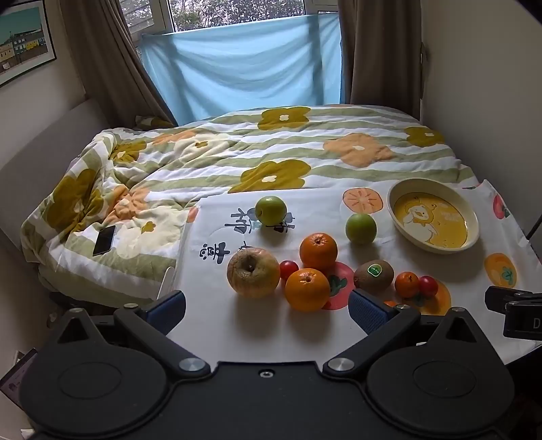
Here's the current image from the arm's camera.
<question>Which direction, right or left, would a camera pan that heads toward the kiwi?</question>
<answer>right</answer>
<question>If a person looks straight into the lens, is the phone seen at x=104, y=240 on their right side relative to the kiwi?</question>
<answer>yes</answer>
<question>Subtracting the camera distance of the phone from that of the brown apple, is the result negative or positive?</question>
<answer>negative</answer>
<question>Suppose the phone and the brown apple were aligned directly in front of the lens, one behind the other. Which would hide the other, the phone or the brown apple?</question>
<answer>the brown apple</answer>
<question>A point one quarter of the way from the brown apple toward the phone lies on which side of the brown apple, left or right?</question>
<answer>left</answer>
